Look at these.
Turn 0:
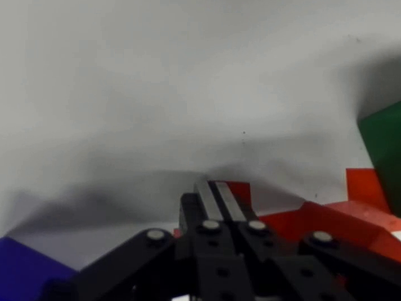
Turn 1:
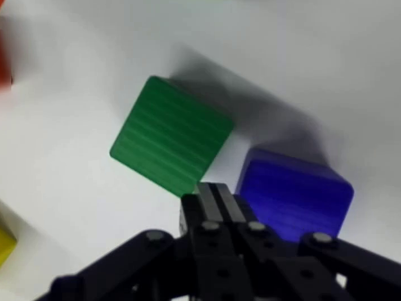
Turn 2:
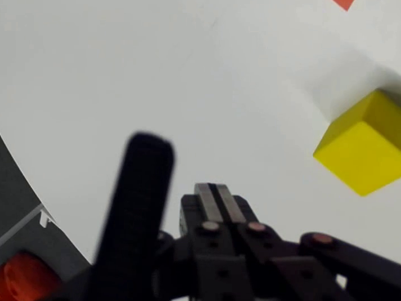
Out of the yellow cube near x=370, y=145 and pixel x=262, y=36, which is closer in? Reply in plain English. The yellow cube near x=370, y=145 is closer to the camera.
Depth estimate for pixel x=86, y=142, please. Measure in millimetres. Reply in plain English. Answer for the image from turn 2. Estimated at 545 millimeters.
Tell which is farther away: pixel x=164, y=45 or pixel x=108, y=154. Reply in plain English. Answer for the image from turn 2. Pixel x=108, y=154 sits farther back.
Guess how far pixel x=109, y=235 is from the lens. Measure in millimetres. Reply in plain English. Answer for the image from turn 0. Depth: 164 millimeters.
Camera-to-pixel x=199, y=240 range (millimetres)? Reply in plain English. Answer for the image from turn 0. Estimated at 114 millimeters.
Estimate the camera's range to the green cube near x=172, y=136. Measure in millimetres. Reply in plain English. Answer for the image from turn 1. Somewhere near 197 millimeters.
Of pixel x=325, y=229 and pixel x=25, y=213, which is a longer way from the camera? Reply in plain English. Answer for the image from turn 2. Pixel x=25, y=213, by depth.
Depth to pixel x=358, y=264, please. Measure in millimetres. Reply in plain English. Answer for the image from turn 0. It's 114 millimeters away.
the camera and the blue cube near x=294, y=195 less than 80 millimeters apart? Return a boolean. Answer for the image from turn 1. false
